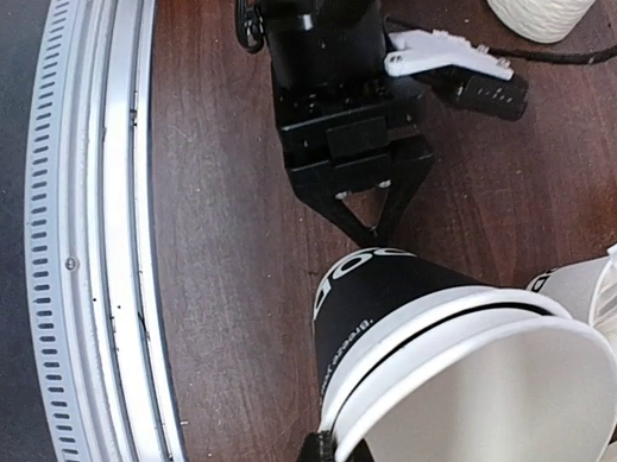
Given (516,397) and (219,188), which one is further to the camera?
(219,188)

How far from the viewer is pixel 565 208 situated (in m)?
0.299

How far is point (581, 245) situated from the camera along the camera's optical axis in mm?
295

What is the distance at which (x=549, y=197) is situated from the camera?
0.300m

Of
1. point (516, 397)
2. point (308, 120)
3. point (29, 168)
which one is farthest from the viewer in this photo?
point (29, 168)

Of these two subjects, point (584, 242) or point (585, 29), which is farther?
point (585, 29)

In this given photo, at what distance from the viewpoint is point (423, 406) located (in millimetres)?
138

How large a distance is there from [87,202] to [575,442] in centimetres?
34.9

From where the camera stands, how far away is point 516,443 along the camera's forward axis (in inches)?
4.59

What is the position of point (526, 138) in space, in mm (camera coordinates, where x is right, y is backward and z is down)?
(186, -307, -81)

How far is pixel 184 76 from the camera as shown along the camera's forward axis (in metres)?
0.315

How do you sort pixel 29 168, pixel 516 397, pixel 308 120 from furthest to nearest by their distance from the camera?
pixel 29 168, pixel 308 120, pixel 516 397

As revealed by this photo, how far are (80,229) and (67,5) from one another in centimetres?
24.6

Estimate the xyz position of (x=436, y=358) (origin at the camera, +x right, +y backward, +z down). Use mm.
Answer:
(26, -76, 26)

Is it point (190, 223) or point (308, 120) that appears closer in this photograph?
point (308, 120)

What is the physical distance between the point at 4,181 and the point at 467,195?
0.412 meters

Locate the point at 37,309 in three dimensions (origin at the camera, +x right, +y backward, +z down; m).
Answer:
(-0.234, -0.289, 0.065)

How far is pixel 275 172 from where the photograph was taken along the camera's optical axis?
304mm

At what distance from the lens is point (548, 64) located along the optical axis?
0.316m

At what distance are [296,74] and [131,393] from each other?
264 millimetres

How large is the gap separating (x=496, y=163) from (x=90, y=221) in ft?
1.100

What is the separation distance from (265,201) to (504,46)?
261 millimetres

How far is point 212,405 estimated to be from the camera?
0.282 m
